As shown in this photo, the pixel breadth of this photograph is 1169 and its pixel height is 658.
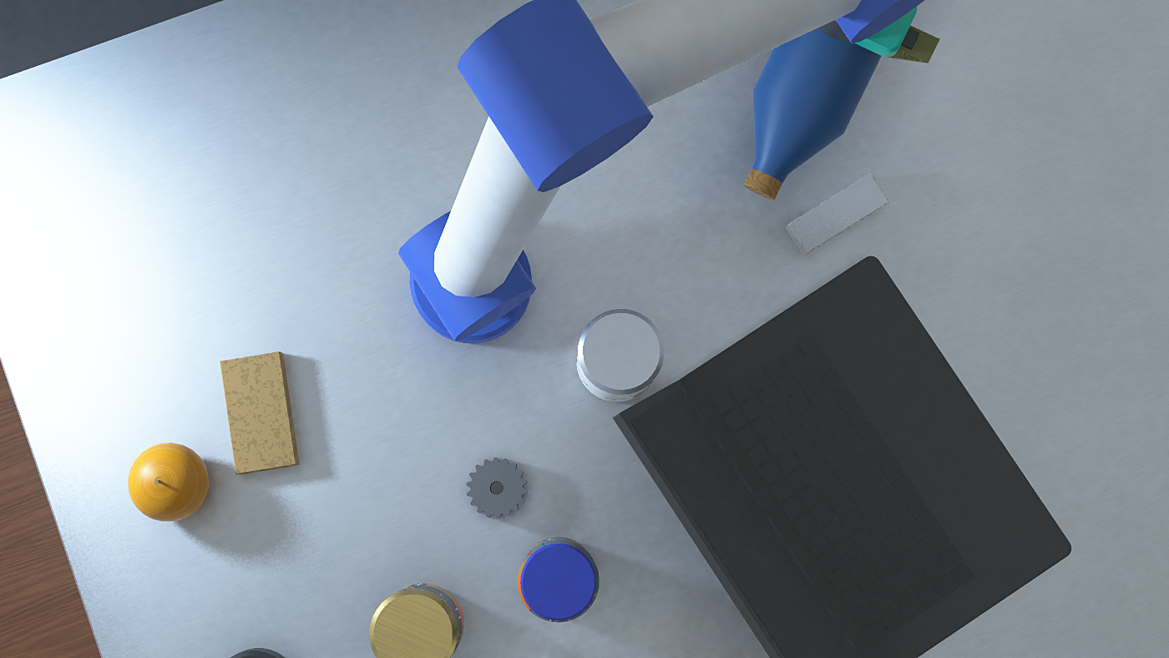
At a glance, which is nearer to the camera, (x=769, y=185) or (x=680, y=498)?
(x=680, y=498)

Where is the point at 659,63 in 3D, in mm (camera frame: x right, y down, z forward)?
(46, -164, 1039)

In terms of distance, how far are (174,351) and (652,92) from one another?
2.200 ft

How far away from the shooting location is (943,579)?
1.518 m

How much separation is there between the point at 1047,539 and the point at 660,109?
20.82 inches

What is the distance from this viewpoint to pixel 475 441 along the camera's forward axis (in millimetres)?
1537

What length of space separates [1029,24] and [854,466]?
0.450 meters

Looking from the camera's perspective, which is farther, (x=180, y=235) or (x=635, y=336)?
(x=180, y=235)

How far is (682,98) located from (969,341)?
349 millimetres

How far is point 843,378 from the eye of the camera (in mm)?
1536

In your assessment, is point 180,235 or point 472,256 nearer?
point 472,256

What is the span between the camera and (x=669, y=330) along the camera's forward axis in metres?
1.550

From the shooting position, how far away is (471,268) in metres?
1.331

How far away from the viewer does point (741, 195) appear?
156.4cm

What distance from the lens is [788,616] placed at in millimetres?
1401

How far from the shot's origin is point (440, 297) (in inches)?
56.40

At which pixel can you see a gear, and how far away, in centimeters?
[486, 482], 151.0 centimeters

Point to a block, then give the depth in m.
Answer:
(837, 215), 1.539 m

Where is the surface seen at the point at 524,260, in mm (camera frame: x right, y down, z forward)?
(-54, -61, 1520)
